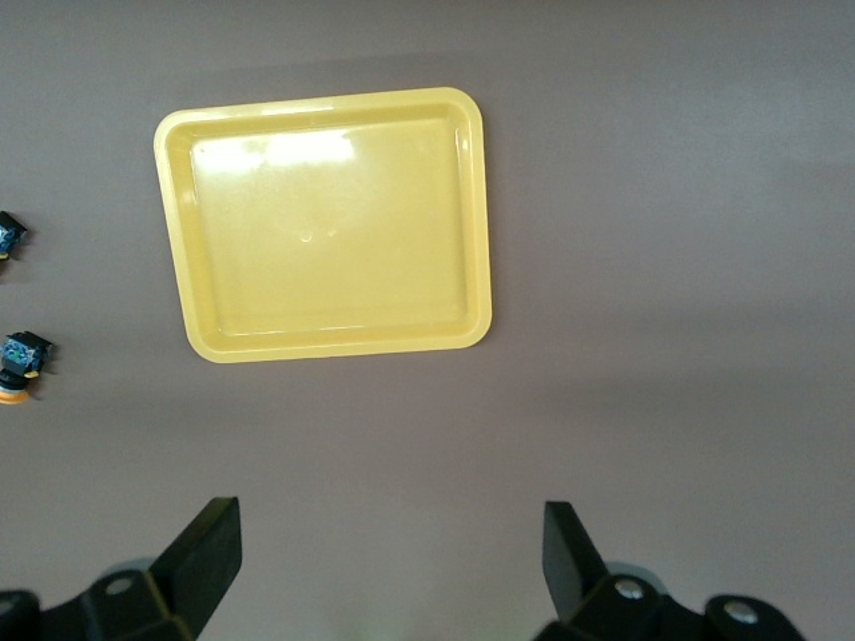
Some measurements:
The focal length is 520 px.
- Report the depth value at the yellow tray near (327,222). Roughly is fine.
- 564 mm
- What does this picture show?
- A shiny yellow tray lies on a plain grey surface, with two small dark objects with blue patterns at the left edge and black gripper fingers at the bottom.
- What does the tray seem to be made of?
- It seems to be made of glossy plastic.
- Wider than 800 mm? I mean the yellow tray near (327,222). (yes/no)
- no
